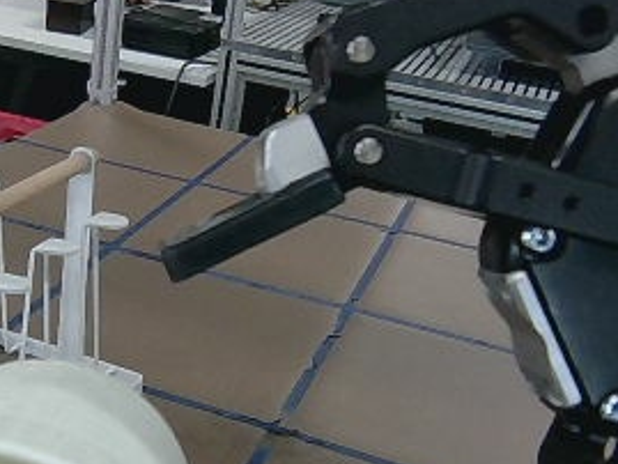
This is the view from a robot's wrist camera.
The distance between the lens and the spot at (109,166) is 125.2 centimetres.
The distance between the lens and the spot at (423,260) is 113.3 centimetres.
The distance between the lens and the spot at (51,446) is 14.8 centimetres.
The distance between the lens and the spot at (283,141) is 20.8 centimetres.
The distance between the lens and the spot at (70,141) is 130.8 centimetres.
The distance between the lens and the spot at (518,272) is 21.7 centimetres.
